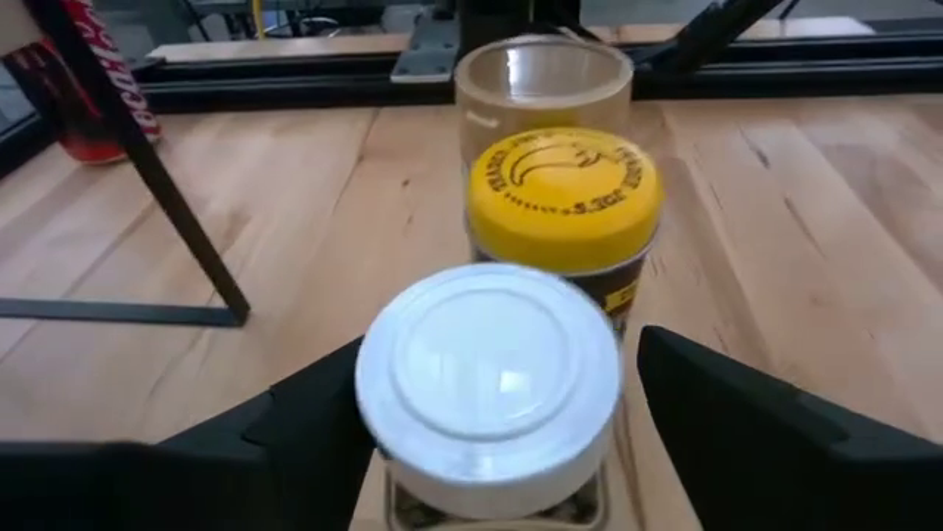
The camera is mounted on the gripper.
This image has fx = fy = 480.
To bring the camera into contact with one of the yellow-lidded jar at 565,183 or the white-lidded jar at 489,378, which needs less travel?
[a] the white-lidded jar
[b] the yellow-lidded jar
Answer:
[a] the white-lidded jar
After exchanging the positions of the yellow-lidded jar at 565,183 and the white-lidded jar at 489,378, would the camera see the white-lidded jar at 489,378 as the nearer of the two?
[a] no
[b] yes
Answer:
[a] no
